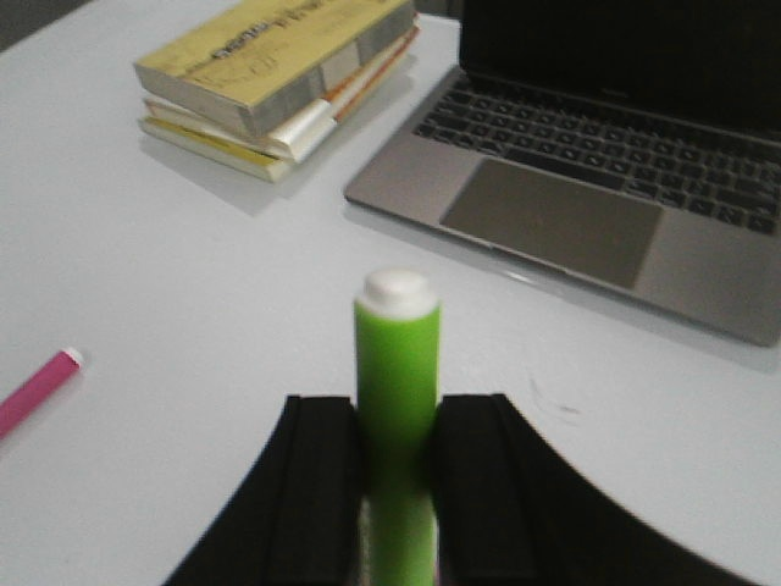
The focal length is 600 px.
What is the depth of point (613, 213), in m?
0.430
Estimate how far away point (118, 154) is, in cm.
53.5
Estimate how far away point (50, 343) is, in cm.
39.7
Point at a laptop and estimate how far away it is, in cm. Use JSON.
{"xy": [598, 139], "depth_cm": 48.8}
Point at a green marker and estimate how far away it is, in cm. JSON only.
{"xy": [397, 305], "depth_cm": 9.5}
